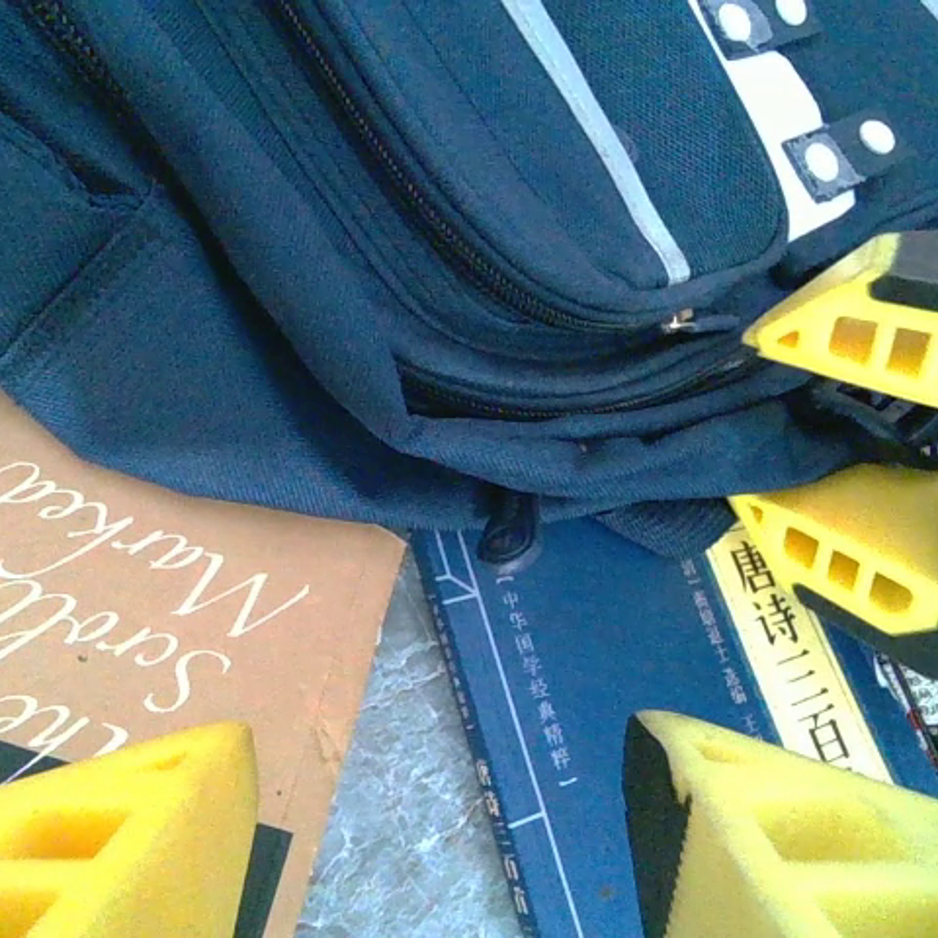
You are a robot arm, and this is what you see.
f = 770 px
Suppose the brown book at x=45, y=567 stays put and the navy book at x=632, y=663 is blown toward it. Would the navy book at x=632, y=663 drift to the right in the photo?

no

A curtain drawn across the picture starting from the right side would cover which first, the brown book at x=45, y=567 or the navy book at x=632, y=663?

the navy book

